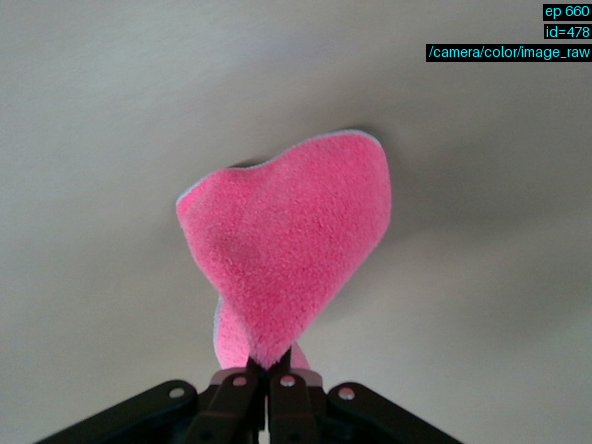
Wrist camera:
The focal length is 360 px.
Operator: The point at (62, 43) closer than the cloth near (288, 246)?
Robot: No
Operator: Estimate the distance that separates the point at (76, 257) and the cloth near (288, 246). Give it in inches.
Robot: About 8.7 inches
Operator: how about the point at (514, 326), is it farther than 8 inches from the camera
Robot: Yes
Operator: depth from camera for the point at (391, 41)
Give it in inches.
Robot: About 9.0 inches
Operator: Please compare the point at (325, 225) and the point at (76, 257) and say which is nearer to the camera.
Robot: The point at (325, 225)
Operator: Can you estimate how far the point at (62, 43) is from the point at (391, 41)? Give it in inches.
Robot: About 8.4 inches
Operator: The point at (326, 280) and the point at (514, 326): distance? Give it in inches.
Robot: About 10.2 inches
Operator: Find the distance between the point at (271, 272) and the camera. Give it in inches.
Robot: About 6.1 inches
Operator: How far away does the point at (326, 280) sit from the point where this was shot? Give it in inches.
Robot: About 6.3 inches
